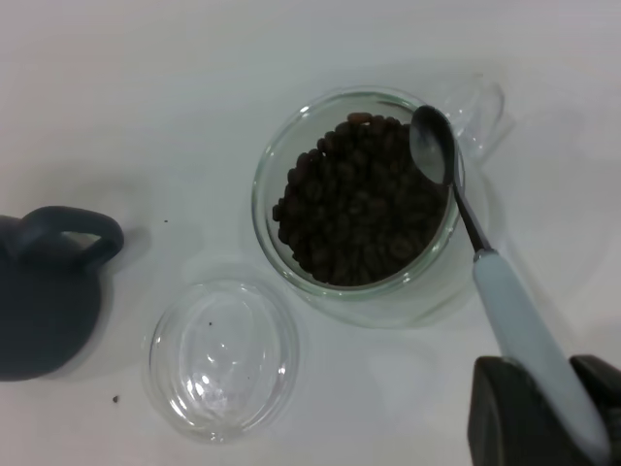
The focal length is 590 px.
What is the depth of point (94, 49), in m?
0.41
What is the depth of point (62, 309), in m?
0.33
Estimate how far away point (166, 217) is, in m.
0.35
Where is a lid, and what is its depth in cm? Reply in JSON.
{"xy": [223, 351], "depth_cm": 31.8}
